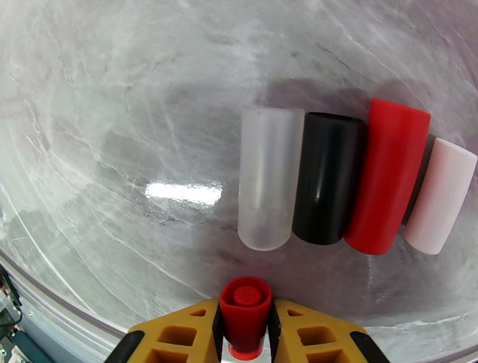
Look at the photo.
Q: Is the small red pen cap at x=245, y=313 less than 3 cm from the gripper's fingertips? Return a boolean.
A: True
